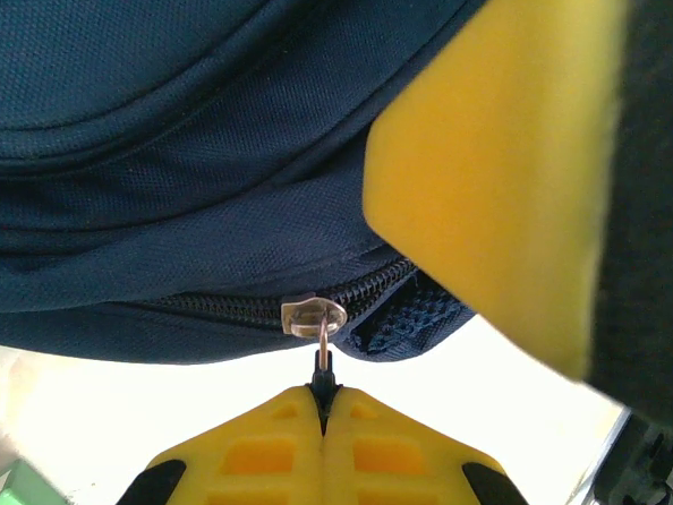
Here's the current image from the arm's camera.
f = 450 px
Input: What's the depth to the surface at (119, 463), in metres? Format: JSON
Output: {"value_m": 0.145}
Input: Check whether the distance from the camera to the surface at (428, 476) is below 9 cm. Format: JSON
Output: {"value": true}
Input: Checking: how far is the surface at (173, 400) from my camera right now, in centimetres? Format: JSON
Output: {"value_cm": 15.1}
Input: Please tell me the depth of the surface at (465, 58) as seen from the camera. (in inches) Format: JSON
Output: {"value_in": 1.8}
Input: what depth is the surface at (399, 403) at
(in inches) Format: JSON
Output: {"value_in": 7.4}
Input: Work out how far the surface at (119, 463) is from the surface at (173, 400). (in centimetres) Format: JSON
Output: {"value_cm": 2.6}
